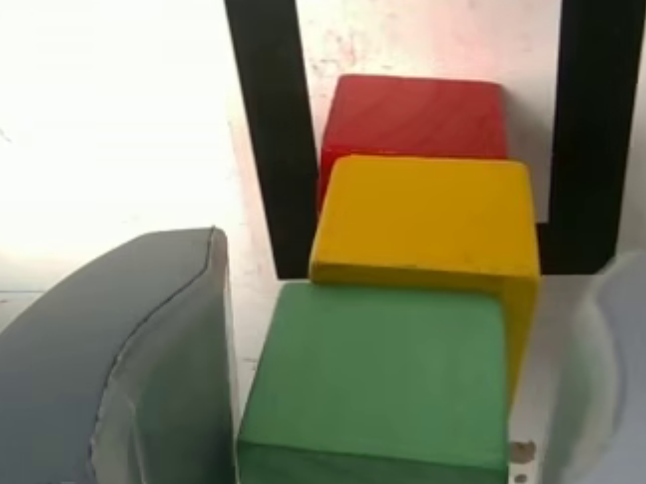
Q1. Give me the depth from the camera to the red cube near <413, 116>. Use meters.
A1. 0.190 m

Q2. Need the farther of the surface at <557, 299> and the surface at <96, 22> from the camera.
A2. The surface at <557, 299>

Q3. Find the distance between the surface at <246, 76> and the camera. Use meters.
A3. 0.212 m

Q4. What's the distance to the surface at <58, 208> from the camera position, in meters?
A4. 0.245 m

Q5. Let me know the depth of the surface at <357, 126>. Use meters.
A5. 0.186 m

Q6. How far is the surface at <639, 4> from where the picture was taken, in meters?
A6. 0.191 m

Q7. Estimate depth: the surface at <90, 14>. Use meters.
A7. 0.207 m

